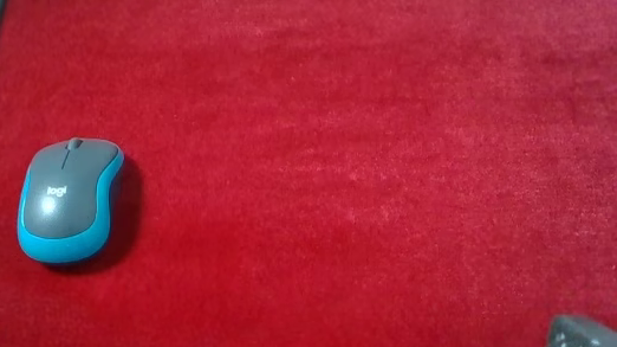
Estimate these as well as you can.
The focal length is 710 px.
(1) depth from camera for the mouse at (69, 190)
Solution: Roughly 16.5 in
(2) Would the mouse at (69, 190) make it through a 4.3 in-wide passage? (Y/N)
Solution: Y
